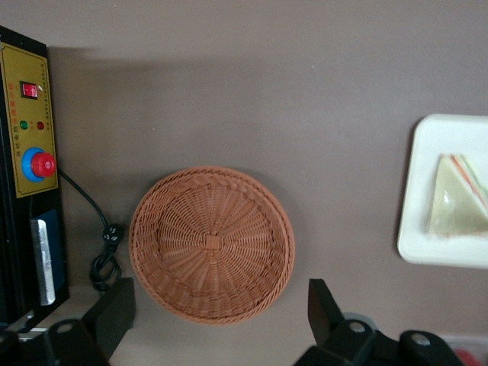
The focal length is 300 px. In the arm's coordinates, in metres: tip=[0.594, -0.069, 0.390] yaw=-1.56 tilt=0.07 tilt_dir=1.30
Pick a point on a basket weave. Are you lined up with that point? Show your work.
Basket weave: pixel (212, 242)
Spot straight below the gripper: (251, 189)
Error right in the picture ≈ -0.076 m
Error up in the picture ≈ -0.105 m
Picture right, in the arm's axes = (cos(yaw), sin(yaw)) = (cos(-1.56), sin(-1.56)) = (0.011, -1.000)
Picture up, in the arm's axes = (-sin(yaw), cos(yaw)) = (1.000, 0.011)
Move = error right × picture right + error up × picture up = -0.076 × (0.011, -1.000) + (-0.105) × (1.000, 0.011) = (-0.106, 0.075) m
Goal = tip + move = (0.594, -0.069) + (-0.106, 0.075) = (0.488, 0.006) m
Length of the move = √((-0.106)² + 0.075²) = 0.130 m
Lined up (within 0.02 m)? 0.130 ≥ 0.02, so no
